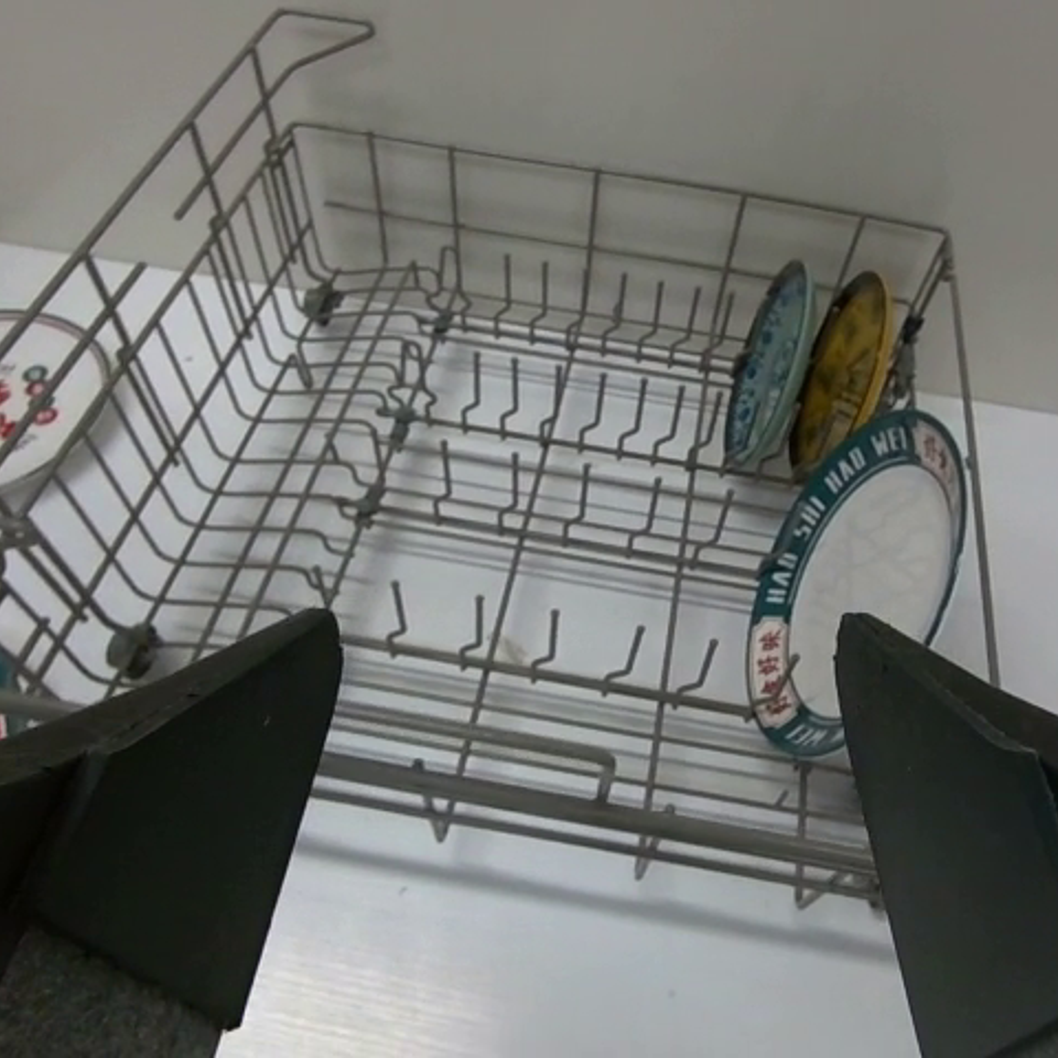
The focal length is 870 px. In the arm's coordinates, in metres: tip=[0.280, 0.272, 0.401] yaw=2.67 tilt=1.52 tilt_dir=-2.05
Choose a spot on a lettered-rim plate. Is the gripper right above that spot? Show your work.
Lettered-rim plate: at (862, 578)
Going straight down, the gripper lands at: (579, 995)
Error right in the picture ≈ 0.157 m
Error up in the picture ≈ 0.199 m
Picture right, in the arm's axes = (cos(yaw), sin(yaw)) = (cos(2.67), sin(2.67)) = (-0.891, 0.454)
Picture up, in the arm's axes = (-sin(yaw), cos(yaw)) = (-0.454, -0.891)
Move = error right * picture right + error up * picture up = 0.157 * (-0.891, 0.454) + 0.199 * (-0.454, -0.891) = (-0.230, -0.106) m
Goal = tip + move = (0.280, 0.272) + (-0.230, -0.106) = (0.050, 0.166) m
Length of the move = sqrt((-0.230)^2 + (-0.106)^2) = 0.253 m
Lined up (within 0.02 m)? 0.253 >= 0.02, so no
